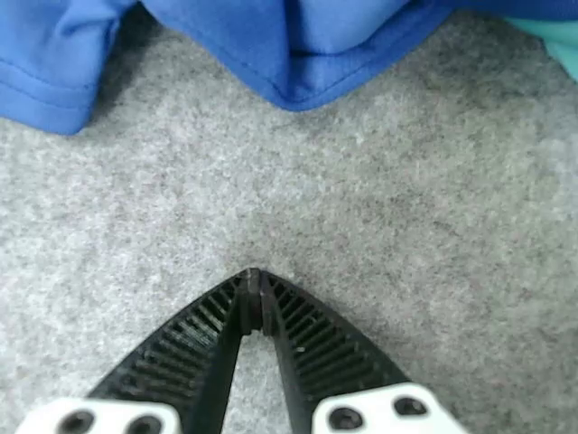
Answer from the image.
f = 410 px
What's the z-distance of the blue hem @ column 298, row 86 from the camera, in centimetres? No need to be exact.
Close to 11 cm.
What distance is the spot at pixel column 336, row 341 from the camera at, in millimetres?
Looks like 91 mm.
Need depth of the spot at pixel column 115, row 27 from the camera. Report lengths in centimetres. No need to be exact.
It's roughly 11 cm from the lens.
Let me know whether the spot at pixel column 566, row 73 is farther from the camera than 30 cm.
no
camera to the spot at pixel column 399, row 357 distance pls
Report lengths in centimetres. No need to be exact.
I'd say 12 cm.
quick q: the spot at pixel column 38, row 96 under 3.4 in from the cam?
no
